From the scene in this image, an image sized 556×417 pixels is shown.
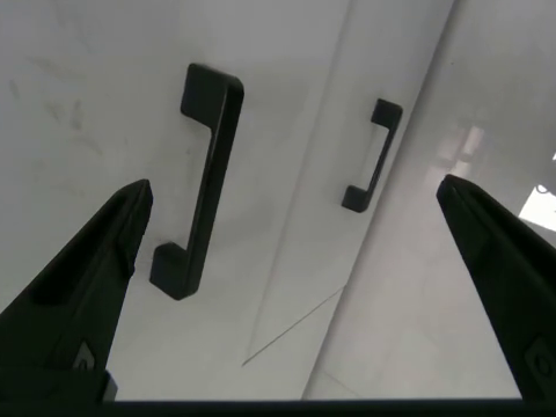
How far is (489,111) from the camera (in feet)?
1.421

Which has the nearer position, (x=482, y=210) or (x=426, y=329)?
(x=482, y=210)

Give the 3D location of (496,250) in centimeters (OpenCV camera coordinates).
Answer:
(5.7, 1.1, 10.0)

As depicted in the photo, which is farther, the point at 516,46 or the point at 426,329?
the point at 426,329

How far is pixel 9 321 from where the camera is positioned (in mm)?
71

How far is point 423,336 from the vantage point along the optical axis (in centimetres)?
51.8

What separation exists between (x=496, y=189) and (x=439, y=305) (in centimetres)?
16.3

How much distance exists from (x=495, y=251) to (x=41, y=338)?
4.18 inches

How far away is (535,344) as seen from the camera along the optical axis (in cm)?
8.5

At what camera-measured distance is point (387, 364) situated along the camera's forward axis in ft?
1.828

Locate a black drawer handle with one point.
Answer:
(212, 182)

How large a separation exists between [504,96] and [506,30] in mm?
70

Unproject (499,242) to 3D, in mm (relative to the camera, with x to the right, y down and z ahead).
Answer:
(57, 9, 98)

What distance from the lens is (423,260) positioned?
49.9 centimetres

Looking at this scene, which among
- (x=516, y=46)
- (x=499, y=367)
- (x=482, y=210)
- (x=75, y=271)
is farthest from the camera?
(x=499, y=367)

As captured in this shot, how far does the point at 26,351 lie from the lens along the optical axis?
66 millimetres

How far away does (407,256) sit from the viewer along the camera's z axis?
51.1cm

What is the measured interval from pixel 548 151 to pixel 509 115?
2.21 inches
